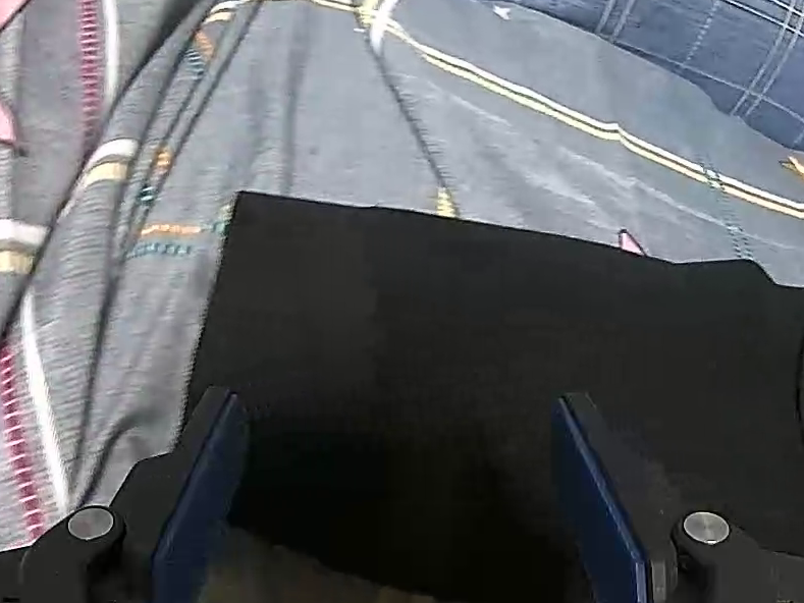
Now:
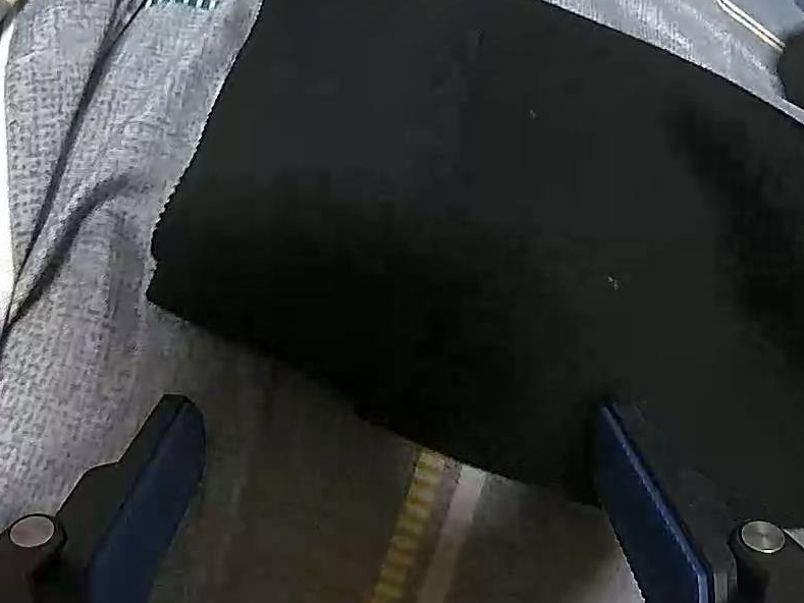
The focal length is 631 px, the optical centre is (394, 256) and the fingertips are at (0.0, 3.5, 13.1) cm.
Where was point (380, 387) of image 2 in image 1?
[355, 539]
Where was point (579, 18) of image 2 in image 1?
[480, 224]
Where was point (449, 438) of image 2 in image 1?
[416, 573]
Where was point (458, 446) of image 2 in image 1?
[423, 579]
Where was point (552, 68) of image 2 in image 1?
[462, 264]
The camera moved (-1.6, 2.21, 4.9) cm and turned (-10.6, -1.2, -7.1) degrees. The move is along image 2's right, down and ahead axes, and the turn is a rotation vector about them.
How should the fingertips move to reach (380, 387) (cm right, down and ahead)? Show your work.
In image 1: (355, 539)
Lens distortion: too large to triangulate
Estimated depth: about 12.3 cm
Right of the camera = (x - centre x) * depth / focal length = (380 - 394) * 12.3 / 631 = -0.3 cm
Down from the camera = (y - centre y) * depth / focal length = (387 - 256) * 12.3 / 631 = 2.6 cm
From the fingertips = (right, down, depth) - fingertips = (-0.3, 2.6, 12.3) - (0.0, 3.5, 13.1) = (-0.3, -0.9, -0.8) cm
Would closing now pinch that exact spot? maybe
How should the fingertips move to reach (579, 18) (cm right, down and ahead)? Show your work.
In image 1: (480, 224)
Lens distortion: too large to triangulate
Estimated depth: about 16.9 cm
Right of the camera: about 5.4 cm
Down from the camera: about -6.9 cm
From the fingertips = (right, down, depth) - fingertips = (5.4, -6.9, 16.9) - (0.0, 3.5, 13.1) = (5.4, -10.4, 3.8) cm
Would closing now pinch that exact spot? no
